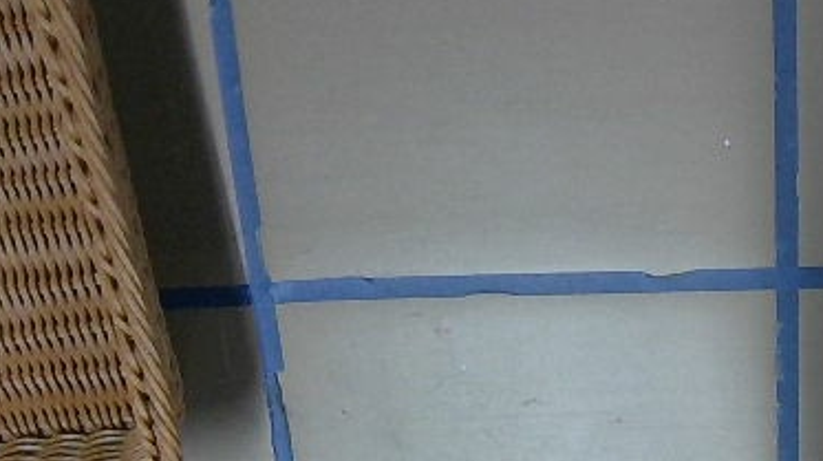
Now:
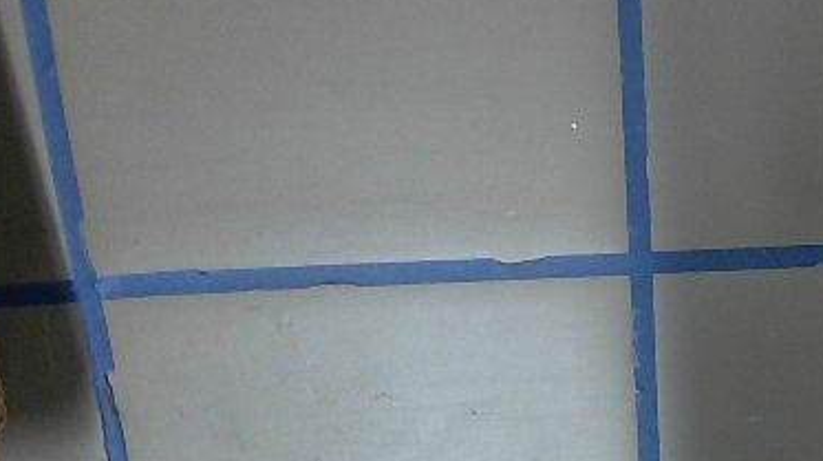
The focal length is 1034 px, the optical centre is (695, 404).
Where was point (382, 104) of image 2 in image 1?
[543, 121]
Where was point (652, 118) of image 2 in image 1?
[803, 135]
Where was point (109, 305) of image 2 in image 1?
[281, 309]
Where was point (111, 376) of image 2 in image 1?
[280, 376]
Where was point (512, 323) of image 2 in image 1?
[659, 334]
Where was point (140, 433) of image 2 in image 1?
[304, 431]
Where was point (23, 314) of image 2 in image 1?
[203, 316]
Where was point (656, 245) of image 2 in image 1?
[803, 261]
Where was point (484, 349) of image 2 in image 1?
[630, 359]
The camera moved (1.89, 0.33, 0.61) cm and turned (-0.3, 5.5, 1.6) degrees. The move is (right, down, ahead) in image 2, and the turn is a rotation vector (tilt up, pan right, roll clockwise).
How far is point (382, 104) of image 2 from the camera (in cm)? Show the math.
Match in image 1: (543, 121)
Lens distortion: small
Corrected for the turn = (543, 121) rotated by (0.3, -5.5, -1.6) degrees = (431, 115)
Disparity in x = 431 - 382 = 49 px
Pixels from centre = 431 - 695 = -264 px
Depth = (focal length * move right - pixels from centre * move ahead) / disparity = (1034 * 1.89 - (-264) * 0.61) / 49 = (1954.26 - (-161.04)) / 49 = 2115.3 / 49 = 43.2 cm
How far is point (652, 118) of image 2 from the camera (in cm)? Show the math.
Match in image 1: (803, 135)
Lens distortion: small
Corrected for the turn = (803, 135) rotated by (0.3, -5.5, -1.6) degrees = (696, 129)
Disparity in x = 696 - 652 = 44 px
Pixels from centre = 696 - 695 = 1 px
Depth = (focal length * move right - pixels from centre * move ahead) / disparity = (1034 * 1.89 - 1 * 0.61) / 44 = (1954.26 - 0.61) / 44 = 1953.65 / 44 = 44.4 cm
